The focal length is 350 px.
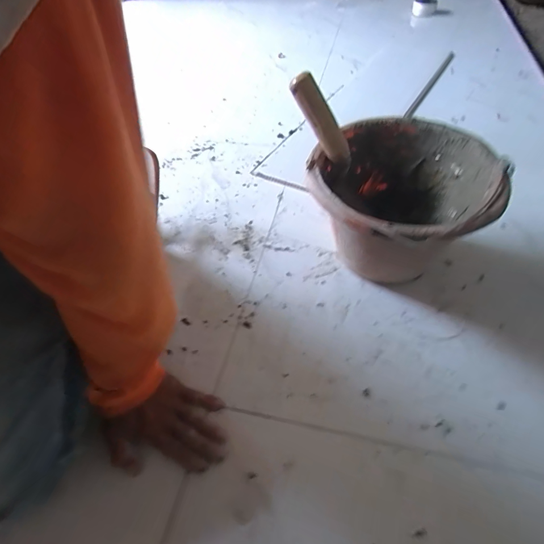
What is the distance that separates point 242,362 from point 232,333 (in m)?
0.050

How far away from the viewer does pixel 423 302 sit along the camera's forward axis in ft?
1.750

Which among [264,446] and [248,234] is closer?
[264,446]

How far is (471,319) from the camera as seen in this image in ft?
1.696

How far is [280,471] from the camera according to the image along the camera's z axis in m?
0.397

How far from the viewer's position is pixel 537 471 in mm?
388

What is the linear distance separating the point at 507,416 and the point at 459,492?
11.2 centimetres

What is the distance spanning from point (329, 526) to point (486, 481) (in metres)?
0.180

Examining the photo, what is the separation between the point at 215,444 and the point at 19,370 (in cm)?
21.8

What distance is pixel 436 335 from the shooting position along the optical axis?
1.635 ft

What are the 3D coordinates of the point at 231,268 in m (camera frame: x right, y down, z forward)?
(-0.069, -0.006, 0.604)

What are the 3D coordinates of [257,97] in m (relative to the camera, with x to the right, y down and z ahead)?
(-0.044, -0.537, 1.090)

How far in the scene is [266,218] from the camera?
2.247 ft

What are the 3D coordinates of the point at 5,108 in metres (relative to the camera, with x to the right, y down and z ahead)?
(-0.082, -0.050, 0.110)

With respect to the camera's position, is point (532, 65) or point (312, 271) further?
point (532, 65)

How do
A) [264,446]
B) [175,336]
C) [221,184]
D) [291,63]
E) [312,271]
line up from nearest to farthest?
[264,446] < [175,336] < [312,271] < [221,184] < [291,63]

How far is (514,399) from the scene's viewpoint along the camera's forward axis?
0.435 meters

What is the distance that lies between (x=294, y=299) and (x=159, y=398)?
0.237m

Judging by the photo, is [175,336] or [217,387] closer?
[217,387]

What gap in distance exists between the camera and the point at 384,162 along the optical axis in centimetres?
60.3

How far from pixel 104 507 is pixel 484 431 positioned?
438 millimetres

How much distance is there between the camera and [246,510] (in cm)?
37.6

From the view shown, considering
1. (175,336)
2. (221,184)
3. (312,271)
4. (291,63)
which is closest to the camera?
(175,336)
